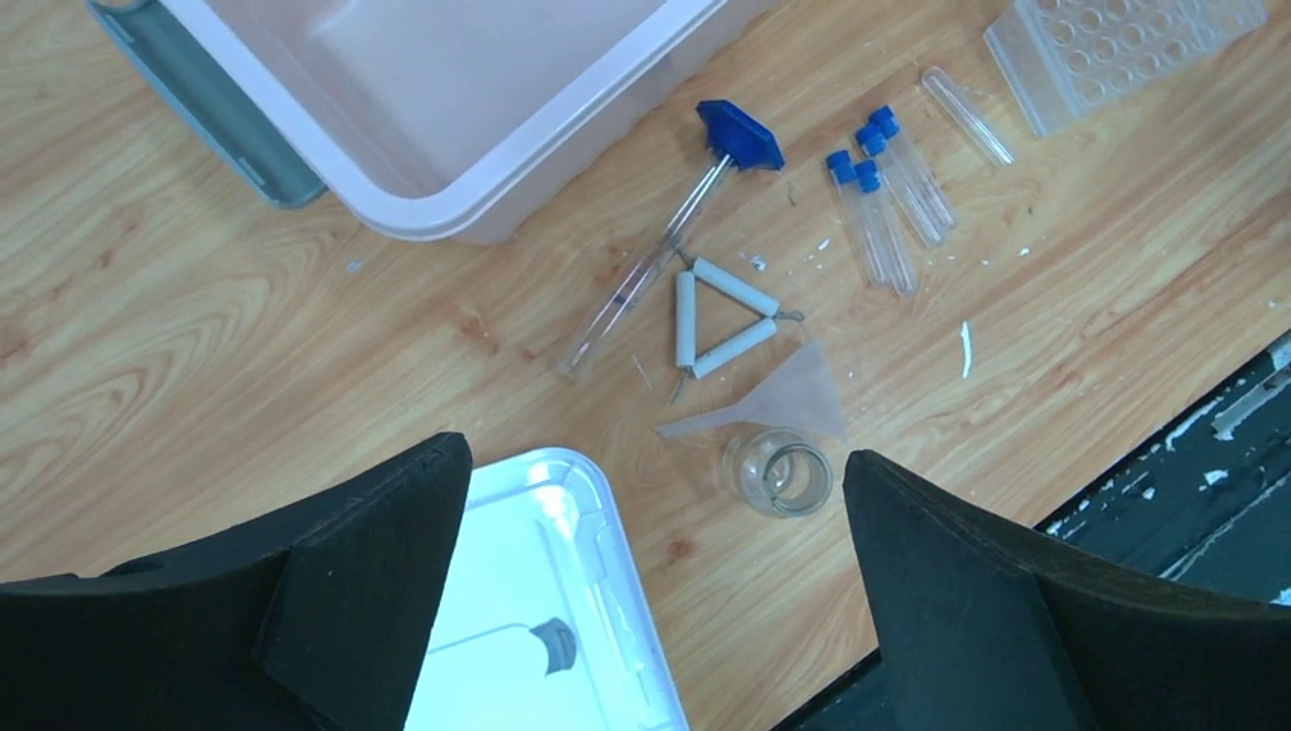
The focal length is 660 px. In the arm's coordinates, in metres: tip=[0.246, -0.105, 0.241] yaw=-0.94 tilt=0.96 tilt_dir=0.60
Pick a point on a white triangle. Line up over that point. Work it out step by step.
White triangle: pixel (716, 317)
Where the gripper would land: (638, 439)
Error right in the picture ≈ 0.044 m
Error up in the picture ≈ 0.072 m
Picture right, in the arm's axes = (cos(yaw), sin(yaw)) = (cos(-0.94), sin(-0.94)) = (0.590, -0.808)
Picture up, in the arm's axes = (-sin(yaw), cos(yaw)) = (0.808, 0.590)
Move = error right · picture right + error up · picture up = 0.044 · (0.590, -0.808) + 0.072 · (0.808, 0.590) = (0.084, 0.007) m
Goal = tip + move = (0.246, -0.105) + (0.084, 0.007) = (0.330, -0.098) m
Distance to move = √(0.084² + 0.007²) = 0.084 m
Lined up to begin with (within 0.02 m)? 0.084 ≥ 0.02, so no
